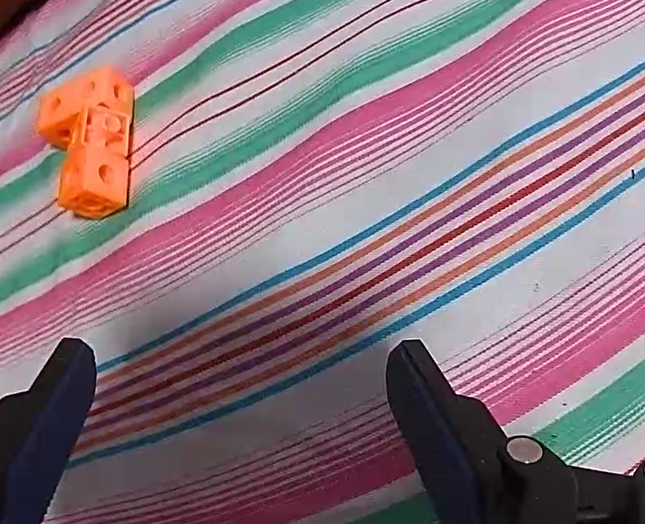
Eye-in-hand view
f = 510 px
Tell me the distance from the camera to point x=547, y=299. Reply in plain English.
Somewhere near 13.6cm.
Tell me the distance from the camera to point x=120, y=39. Reply in plain English.
Somewhere near 21.0cm.
Tell me the distance from the camera to point x=360, y=202. Reply in plain English.
Somewhere near 15.9cm.
Tell me the distance from the camera to point x=641, y=245. Reply in plain English.
Somewhere near 13.2cm.
Tell me the distance from the camera to point x=490, y=175. Reply in plain English.
Somewhere near 15.0cm.
Tell me the distance from the camera to point x=154, y=34. Reply in plain English.
Somewhere near 20.6cm.
